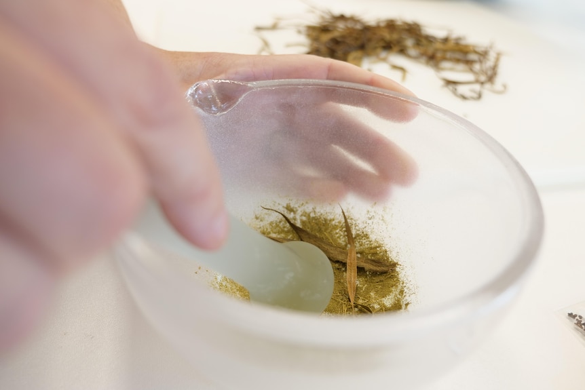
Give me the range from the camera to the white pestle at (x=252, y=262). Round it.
0.23 metres
